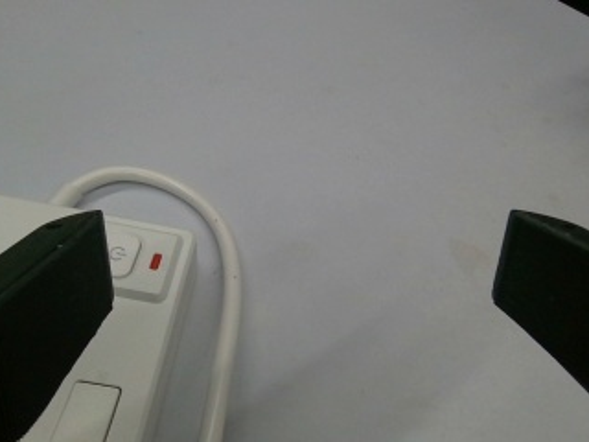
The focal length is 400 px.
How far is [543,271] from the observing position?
0.270 ft

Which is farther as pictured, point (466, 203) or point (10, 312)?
point (466, 203)

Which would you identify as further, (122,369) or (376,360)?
(376,360)

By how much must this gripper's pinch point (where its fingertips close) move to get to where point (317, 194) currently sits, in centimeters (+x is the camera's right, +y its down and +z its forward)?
(0.7, -1.6, 10.0)

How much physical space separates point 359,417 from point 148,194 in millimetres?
134

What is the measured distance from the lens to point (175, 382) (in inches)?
5.58

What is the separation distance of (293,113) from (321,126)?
2.0cm

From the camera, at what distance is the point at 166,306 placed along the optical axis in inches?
5.27

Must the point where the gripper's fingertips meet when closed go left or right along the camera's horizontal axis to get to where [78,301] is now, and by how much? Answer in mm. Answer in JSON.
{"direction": "left", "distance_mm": 47}

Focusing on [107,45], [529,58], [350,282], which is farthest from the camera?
[529,58]

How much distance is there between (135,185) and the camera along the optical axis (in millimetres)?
192

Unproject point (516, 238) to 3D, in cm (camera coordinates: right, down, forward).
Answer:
(4.8, 0.4, 8.8)

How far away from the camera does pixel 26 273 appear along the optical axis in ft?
0.21

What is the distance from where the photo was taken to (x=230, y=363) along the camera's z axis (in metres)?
0.14

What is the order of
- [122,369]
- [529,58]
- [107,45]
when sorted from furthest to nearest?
[529,58]
[107,45]
[122,369]

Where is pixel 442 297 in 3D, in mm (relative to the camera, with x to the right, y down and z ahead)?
(68, 35, 188)

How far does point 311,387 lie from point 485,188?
16.3 cm

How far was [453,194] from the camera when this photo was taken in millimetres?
234

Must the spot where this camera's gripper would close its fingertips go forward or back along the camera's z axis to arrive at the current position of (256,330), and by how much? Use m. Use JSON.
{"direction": "forward", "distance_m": 0.048}

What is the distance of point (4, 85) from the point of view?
216 mm

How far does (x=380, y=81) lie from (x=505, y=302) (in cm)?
23.5

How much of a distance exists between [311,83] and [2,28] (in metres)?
0.20

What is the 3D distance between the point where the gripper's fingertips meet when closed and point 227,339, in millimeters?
57

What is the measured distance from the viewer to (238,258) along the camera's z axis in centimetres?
17.1

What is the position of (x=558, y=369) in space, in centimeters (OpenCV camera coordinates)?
(11.5, 6.4, 17.8)

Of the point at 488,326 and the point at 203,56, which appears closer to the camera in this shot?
the point at 488,326

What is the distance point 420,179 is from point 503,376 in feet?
0.37
